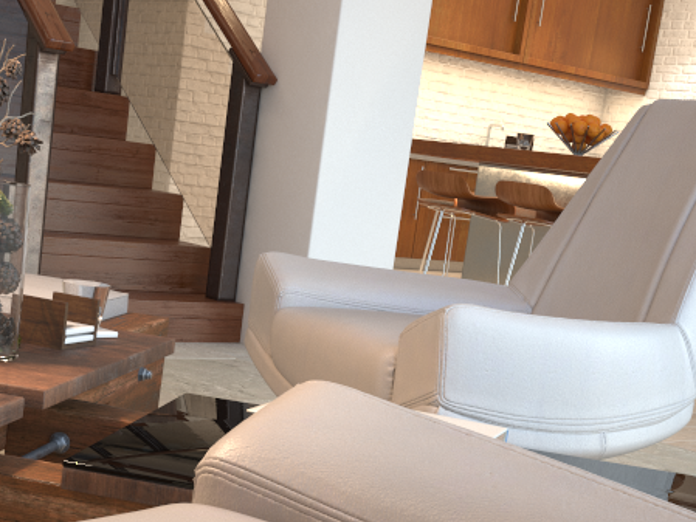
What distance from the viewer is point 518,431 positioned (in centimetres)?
253

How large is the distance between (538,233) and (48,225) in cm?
273

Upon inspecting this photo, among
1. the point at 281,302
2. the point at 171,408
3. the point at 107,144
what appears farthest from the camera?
the point at 107,144

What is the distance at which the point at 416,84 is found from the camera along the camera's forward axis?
5.37m

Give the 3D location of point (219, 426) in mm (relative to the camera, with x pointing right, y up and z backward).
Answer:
(-195, -251, -2034)

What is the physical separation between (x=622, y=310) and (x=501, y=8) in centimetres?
845

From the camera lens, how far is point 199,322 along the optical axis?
527 cm

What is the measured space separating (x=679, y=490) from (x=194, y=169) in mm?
3810

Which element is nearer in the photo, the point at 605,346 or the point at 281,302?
the point at 605,346

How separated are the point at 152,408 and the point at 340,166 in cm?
223

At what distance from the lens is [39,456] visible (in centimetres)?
207

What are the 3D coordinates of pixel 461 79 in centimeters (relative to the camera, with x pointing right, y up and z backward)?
(92, 148, -1160)

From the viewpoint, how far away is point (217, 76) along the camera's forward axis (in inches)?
217

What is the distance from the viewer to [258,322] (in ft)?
10.7

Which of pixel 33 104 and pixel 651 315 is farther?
pixel 33 104

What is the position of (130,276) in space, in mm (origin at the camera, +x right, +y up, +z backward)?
(-856, -61, -5326)

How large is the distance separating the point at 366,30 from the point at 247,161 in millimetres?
684

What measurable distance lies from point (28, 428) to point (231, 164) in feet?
10.6

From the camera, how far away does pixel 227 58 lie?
215 inches

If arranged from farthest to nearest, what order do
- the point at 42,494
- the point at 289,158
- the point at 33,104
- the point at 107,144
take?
the point at 107,144 > the point at 289,158 > the point at 33,104 > the point at 42,494

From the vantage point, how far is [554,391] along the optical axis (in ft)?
8.40

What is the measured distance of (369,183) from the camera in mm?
5280

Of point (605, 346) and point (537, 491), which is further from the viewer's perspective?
point (605, 346)
